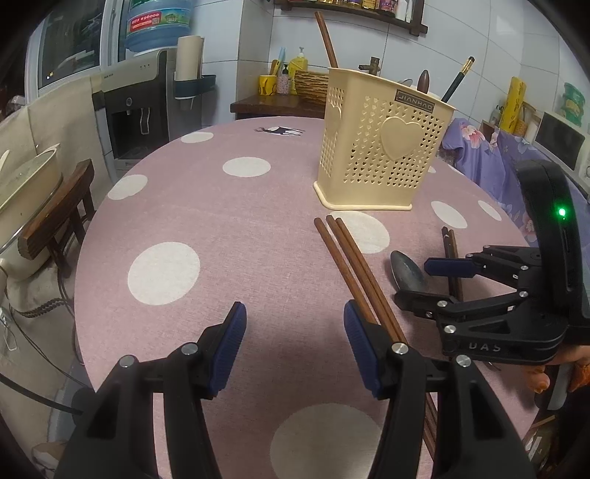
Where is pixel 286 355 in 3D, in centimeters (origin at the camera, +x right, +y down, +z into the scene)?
(-0.6, 7.0, 13.5)

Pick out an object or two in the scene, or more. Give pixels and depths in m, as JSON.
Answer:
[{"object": "utensil holder", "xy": [383, 147], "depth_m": 0.203}]

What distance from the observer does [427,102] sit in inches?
6.47

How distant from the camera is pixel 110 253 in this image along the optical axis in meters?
0.171

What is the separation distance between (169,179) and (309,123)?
401 mm

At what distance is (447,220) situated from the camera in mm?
277

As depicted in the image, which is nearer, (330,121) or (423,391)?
(423,391)

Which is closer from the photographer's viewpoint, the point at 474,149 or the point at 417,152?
the point at 417,152

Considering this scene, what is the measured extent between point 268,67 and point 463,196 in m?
1.106

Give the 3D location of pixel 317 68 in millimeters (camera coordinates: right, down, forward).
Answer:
(113, -922, 894)

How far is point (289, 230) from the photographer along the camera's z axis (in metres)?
0.220

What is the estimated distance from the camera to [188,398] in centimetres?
4.9

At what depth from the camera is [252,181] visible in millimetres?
280

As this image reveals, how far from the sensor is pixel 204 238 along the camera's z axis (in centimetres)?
20.0

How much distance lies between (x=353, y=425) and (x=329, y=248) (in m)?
0.149

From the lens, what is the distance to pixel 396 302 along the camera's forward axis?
169mm

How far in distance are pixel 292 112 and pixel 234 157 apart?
508mm

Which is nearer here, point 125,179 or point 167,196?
point 167,196
